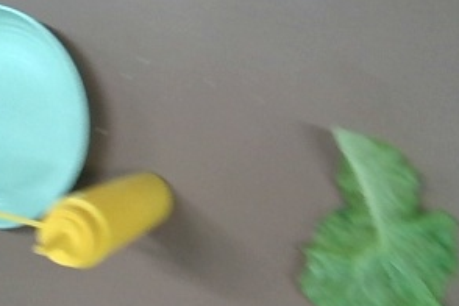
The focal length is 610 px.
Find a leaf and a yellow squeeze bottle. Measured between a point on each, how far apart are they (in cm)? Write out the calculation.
Leaf: pixel (383, 253), depth ≈ 45.7 cm
Yellow squeeze bottle: pixel (108, 214), depth ≈ 40.4 cm
Offset across the image ≈ 20.4 cm
Depth offset = 45.7 - 40.4 = 5.3 cm
Straight-line distance = √(offset across the image² + depth offset²) = √(20.4² + 5.3²) = 21.1 cm
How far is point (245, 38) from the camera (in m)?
0.476
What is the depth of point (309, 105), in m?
0.470
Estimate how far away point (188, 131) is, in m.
0.505
